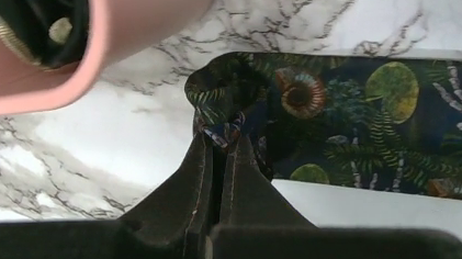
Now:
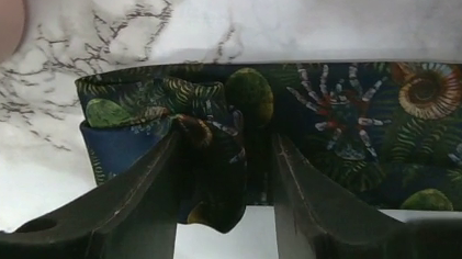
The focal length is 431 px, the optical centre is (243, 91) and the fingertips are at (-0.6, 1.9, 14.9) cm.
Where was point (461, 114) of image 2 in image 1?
out of view
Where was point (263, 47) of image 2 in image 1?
[450, 34]
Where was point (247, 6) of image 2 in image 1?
out of view
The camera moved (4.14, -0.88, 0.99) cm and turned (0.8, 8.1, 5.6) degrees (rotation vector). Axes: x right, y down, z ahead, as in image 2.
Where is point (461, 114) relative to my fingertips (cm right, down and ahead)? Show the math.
Same point in image 1: out of view, so can't triangulate
Estimated depth: about 13.2 cm
Right of the camera = (x - centre x) * depth / focal length = (461 - 243) * 13.2 / 431 = 6.7 cm
Down from the camera = (y - centre y) * depth / focal length = (114 - 91) * 13.2 / 431 = 0.7 cm
Offset = (right, down, depth) - fingertips = (6.7, 0.7, 13.2) - (-0.6, 1.9, 14.9) = (7.3, -1.2, -1.7) cm
Between the fingers? no
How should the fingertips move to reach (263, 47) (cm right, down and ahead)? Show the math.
Same point in image 1: (450, 34)
Lens distortion: small
With the camera's turn undone = (450, 34) rotated by (-0.8, -8.1, -5.6) degrees = (373, 27)
Parallax in x = 373 - 263 = 110 px
Pixels from centre = 373 - 243 = 130 px
Depth = (focal length * move right - pixels from centre * move ahead) / parallax = (431 * 4.14 - 130 * 0.99) / 110 = (1784.34 - 128.7) / 110 = 1655.64 / 110 = 15.1 cm
Right of the camera = (x - centre x) * depth / focal length = (263 - 243) * 15.1 / 431 = 0.7 cm
Down from the camera = (y - centre y) * depth / focal length = (47 - 91) * 15.1 / 431 = -1.5 cm
Offset = (right, down, depth) - fingertips = (0.7, -1.5, 15.1) - (-0.6, 1.9, 14.9) = (1.3, -3.4, 0.2) cm
Between the fingers? no
